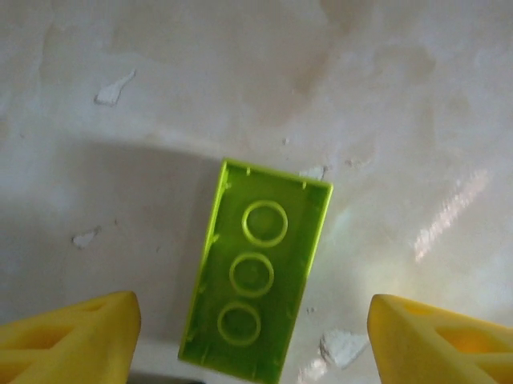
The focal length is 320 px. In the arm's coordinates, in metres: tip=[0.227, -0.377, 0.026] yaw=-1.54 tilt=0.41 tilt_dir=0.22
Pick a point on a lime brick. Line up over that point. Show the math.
Lime brick: at (256, 276)
Where the gripper would land: (253, 309)
Gap right in the picture ~ 0.000 m
Gap up in the picture ~ 0.010 m
Picture right, in the arm's axes = (cos(yaw), sin(yaw)) = (cos(-1.54), sin(-1.54)) = (0.031, -1.000)
Picture up, in the arm's axes = (-sin(yaw), cos(yaw)) = (1.000, 0.031)
Move = gap right * picture right + gap up * picture up = 0.000 * (0.031, -1.000) + 0.010 * (1.000, 0.031) = (0.010, 0.000) m
New position = tip + move = (0.227, -0.377) + (0.010, 0.000) = (0.237, -0.377) m
Distance to move = sqrt(0.010**2 + 0.000**2) = 0.010 m
Already lined up (within 0.02 m)? 0.010 < 0.02, so yes
